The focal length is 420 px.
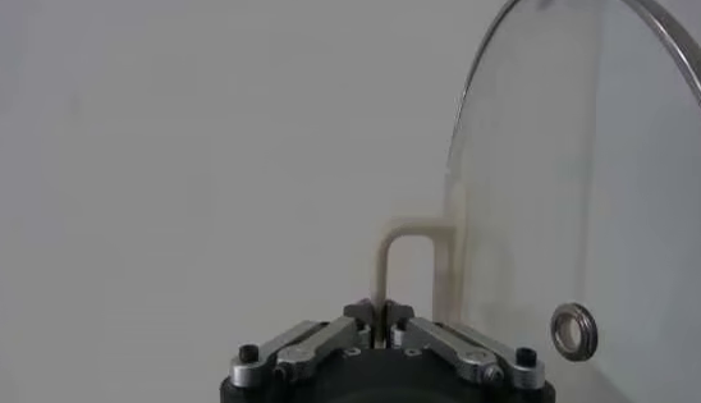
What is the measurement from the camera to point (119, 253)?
0.49 m

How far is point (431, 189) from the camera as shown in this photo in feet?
1.58

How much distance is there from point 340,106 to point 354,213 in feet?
0.40

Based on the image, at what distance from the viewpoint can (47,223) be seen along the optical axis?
1.626ft

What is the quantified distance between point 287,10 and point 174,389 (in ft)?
1.51

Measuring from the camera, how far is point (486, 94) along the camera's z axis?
1.522ft

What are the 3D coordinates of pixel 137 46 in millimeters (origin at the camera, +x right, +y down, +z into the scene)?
(-241, -175, 477)

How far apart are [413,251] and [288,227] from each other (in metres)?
0.15

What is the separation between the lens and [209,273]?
49.5 centimetres

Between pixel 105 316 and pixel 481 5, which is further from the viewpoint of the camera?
pixel 105 316

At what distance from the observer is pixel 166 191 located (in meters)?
0.49

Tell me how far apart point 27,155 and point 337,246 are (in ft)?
1.24

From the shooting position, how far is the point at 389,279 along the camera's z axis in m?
0.49

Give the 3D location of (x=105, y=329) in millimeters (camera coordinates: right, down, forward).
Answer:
(-296, 154, 503)

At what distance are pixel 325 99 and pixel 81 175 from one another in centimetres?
30.0

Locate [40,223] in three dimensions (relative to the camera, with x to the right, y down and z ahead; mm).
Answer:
(-368, 26, 496)

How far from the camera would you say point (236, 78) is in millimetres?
474

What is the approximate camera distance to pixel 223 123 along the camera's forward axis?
1.575ft

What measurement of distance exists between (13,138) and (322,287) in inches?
15.82

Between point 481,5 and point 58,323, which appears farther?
point 58,323
